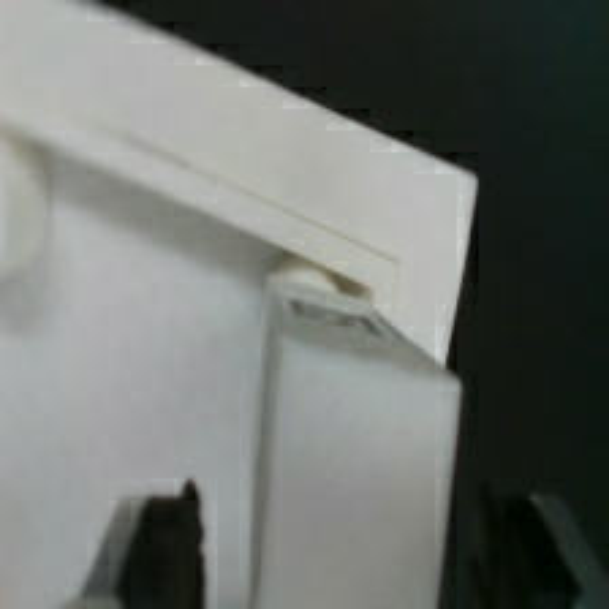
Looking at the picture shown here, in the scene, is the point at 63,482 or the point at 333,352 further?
the point at 63,482

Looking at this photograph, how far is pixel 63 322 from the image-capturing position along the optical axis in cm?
16.9

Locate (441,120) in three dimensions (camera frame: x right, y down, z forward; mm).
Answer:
(50, -38, 162)

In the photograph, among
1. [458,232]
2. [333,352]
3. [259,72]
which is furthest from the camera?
[259,72]

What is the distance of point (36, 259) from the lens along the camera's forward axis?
165 millimetres

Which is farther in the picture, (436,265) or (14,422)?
(14,422)

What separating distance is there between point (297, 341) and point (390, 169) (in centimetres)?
7.8

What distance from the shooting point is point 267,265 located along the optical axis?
166 mm

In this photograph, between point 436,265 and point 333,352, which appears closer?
point 333,352

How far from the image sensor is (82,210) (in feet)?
0.54

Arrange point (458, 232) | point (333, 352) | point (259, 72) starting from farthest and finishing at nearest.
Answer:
point (259, 72), point (458, 232), point (333, 352)

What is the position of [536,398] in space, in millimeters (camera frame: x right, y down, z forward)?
(92, 23, 175)

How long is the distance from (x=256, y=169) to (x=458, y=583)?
0.430 feet

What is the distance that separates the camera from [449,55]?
6.27 inches

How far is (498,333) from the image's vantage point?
0.17 meters

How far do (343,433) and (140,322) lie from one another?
4.85 inches

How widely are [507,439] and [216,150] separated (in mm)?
132

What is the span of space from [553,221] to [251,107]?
0.12 meters

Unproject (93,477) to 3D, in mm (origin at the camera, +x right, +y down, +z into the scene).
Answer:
(-88, 41, 177)

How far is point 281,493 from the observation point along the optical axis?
7.0 centimetres

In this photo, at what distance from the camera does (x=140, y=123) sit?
0.442 ft

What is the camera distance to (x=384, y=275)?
0.459 ft

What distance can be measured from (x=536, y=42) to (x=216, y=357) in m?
0.14
